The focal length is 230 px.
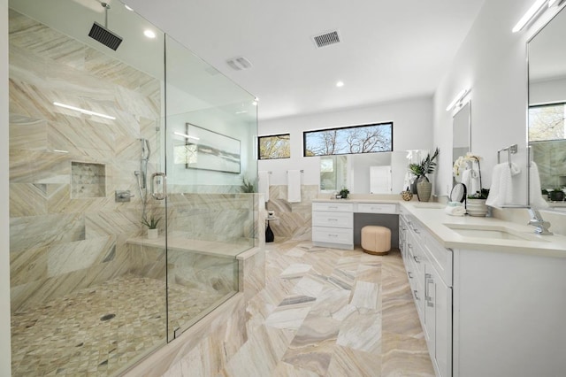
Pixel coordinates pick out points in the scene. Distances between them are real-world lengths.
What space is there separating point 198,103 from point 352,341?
2236mm

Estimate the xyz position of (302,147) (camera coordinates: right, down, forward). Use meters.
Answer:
(0.39, -0.85, 4.82)

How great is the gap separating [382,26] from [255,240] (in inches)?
93.8

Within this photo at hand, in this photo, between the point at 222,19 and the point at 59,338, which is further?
the point at 222,19

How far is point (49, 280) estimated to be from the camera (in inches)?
75.7

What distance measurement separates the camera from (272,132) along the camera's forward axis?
510 centimetres

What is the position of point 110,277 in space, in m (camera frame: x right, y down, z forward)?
(-1.72, 0.88, 2.31)

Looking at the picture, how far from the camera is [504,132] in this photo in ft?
5.45

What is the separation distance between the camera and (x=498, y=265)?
3.19 feet

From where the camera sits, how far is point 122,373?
1.12 metres

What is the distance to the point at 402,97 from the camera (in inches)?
151

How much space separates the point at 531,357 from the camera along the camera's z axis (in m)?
0.93

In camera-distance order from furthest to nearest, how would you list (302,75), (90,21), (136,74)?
(302,75), (136,74), (90,21)

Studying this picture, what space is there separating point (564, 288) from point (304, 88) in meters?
3.32

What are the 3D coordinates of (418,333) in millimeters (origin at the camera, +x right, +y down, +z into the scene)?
(973, 1036, 1662)

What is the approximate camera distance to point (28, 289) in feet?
5.93

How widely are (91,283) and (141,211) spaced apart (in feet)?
2.59

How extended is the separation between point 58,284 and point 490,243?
3011mm

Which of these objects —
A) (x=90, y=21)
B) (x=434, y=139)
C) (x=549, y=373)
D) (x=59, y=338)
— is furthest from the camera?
(x=434, y=139)

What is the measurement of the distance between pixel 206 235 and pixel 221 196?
0.39m

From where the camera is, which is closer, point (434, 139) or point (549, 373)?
point (549, 373)

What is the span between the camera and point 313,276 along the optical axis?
8.93 ft

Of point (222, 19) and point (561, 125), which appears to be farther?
point (222, 19)
